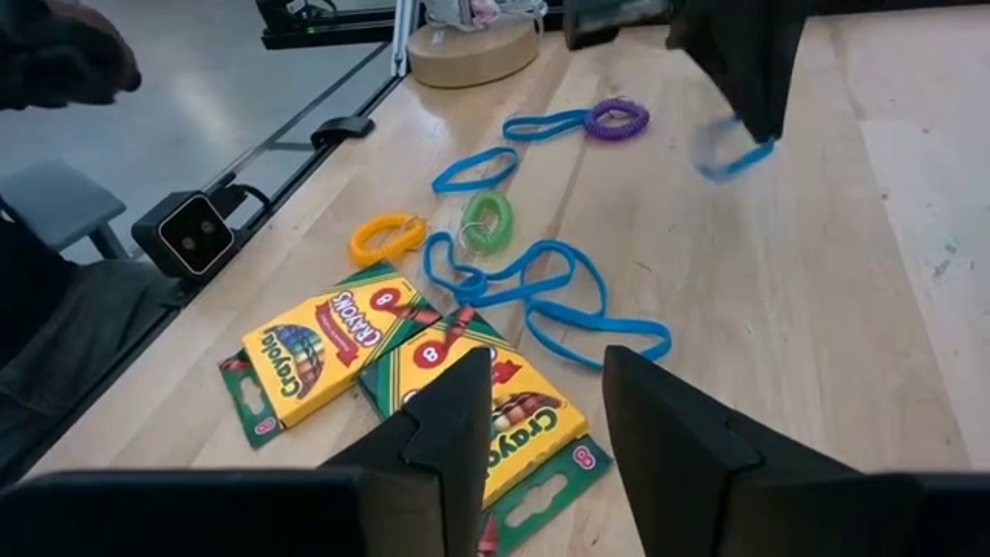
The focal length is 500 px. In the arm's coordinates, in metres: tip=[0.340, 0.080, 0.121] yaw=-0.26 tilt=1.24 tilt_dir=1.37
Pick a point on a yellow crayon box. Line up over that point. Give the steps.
Yellow crayon box: at (537, 423)
Spot straight below the gripper: below the image
Gap right in the image ≈ -0.011 m
Gap up in the image ≈ 0.058 m
Image right, in the arm's axes = (cos(yaw), sin(yaw)) = (cos(-0.26), sin(-0.26)) = (0.966, -0.257)
Image up, in the arm's axes = (-sin(yaw), cos(yaw)) = (0.257, 0.966)
Move = gap right × image right + gap up × image up = -0.011 × (0.966, -0.257) + 0.058 × (0.257, 0.966) = (0.004, 0.059) m
Goal = tip + move = (0.340, 0.080) + (0.004, 0.059) = (0.344, 0.139) m
Length of the move = √(0.004² + 0.059²) = 0.059 m
Lined up before the move (within 0.02 m)? 0.059 ≥ 0.02, so no
